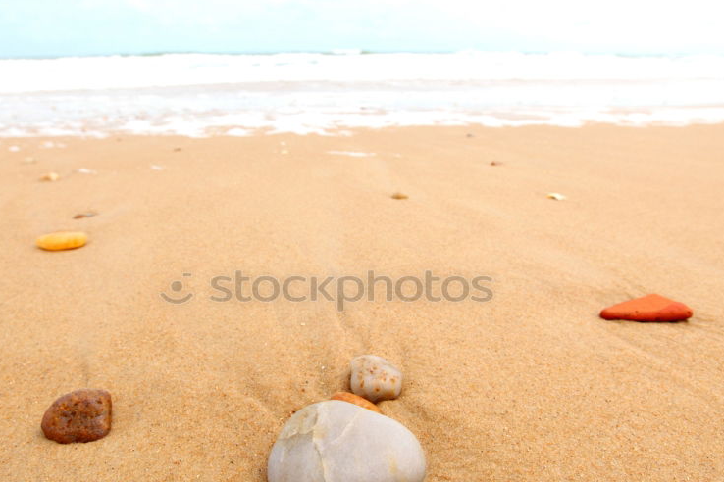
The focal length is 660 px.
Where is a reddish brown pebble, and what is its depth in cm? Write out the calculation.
Location: (648, 310)
Edges: (599, 313), (691, 310)
Span in pixels = sqrt((691 - 599)^2 + (313 - 310)^2) = 92 px
Real span ≈ 6.4 cm
Depth = focal length * real span / span in pixels = 660 * 6.4 / 92 = 45.9 cm
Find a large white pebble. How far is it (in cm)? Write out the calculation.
Location: (342, 462)
Edges: (270, 466), (425, 457)
Span in pixels = sqrt((425 - 270)^2 + (466 - 457)^2) = 155 px
Real span ≈ 7.4 cm
Depth = focal length * real span / span in pixels = 660 * 7.4 / 155 = 31.5 cm
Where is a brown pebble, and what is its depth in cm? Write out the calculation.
Location: (78, 416)
Edges: (41, 429), (111, 405)
Span in pixels = sqrt((111 - 41)^2 + (429 - 405)^2) = 74 px
Real span ≈ 4.1 cm
Depth = focal length * real span / span in pixels = 660 * 4.1 / 74 = 36.6 cm
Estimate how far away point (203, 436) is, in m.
0.366
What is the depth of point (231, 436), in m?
0.366
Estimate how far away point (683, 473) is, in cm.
32.7
